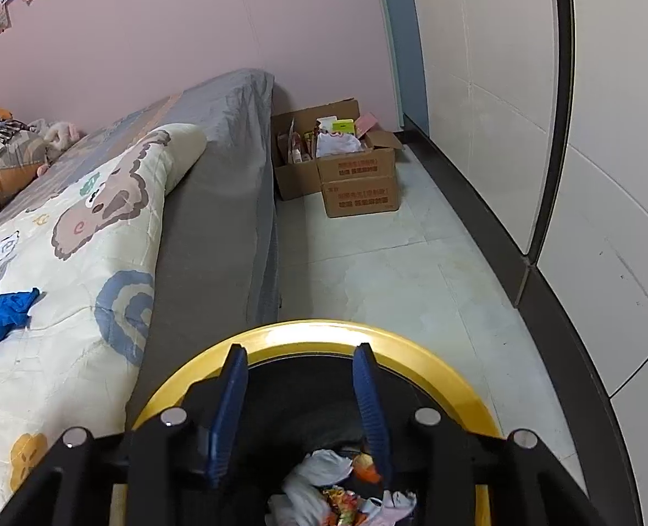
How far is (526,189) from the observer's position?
0.669 m

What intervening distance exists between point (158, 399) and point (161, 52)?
63.61 inches

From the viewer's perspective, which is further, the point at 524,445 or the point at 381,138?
the point at 381,138

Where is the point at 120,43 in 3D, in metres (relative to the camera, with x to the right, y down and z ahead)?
(-0.951, -1.066, 1.143)

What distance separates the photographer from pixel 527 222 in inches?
27.49

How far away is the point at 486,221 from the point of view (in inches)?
36.83

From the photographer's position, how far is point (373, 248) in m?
1.142

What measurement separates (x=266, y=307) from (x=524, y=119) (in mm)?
678

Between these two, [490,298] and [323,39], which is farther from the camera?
[323,39]

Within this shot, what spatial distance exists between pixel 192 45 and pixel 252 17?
30.9 cm

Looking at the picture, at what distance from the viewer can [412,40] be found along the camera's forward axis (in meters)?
1.071

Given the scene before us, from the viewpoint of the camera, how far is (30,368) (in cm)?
21.3

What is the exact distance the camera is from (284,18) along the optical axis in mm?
1213

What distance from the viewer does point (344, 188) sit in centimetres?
122.1

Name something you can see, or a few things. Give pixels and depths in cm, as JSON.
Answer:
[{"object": "yellow bin", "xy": [465, 394], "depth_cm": 19.9}]

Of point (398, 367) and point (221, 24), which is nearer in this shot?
point (398, 367)

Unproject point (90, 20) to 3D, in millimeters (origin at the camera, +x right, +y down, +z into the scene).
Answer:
(-1099, -1196, 1012)

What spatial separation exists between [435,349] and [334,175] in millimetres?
696
